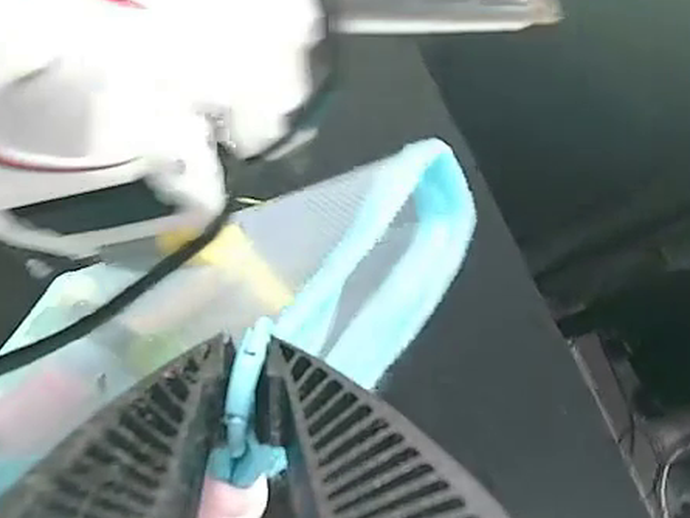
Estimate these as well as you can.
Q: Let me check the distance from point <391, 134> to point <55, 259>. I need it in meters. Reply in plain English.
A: The actual distance between point <391, 134> and point <55, 259> is close to 0.262 meters.
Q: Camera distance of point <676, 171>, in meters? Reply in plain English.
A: Relative to the camera, point <676, 171> sits at a depth of 0.705 meters.
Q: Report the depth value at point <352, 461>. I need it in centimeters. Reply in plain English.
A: The camera sees point <352, 461> at a depth of 9.8 centimeters.
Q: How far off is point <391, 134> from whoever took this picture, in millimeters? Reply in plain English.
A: In this image, the depth of point <391, 134> is roughly 507 millimeters.
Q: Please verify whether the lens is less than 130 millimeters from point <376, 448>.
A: yes
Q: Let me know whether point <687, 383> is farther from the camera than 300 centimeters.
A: no
